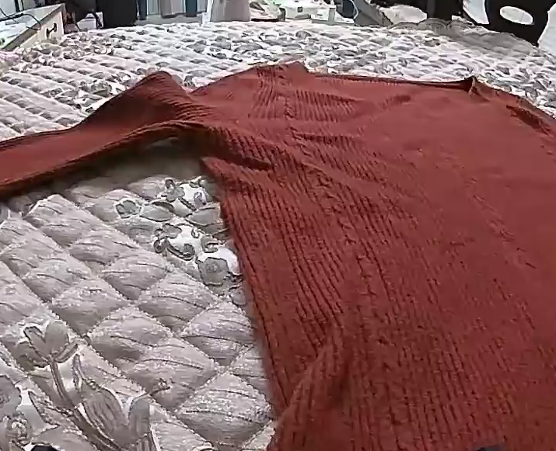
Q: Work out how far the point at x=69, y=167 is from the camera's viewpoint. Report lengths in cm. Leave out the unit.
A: 29.6
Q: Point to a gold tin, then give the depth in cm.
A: Not visible
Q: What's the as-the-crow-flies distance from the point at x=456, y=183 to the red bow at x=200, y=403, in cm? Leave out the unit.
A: Not visible
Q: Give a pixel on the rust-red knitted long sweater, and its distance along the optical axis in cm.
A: x=465, y=272, 23.2 cm
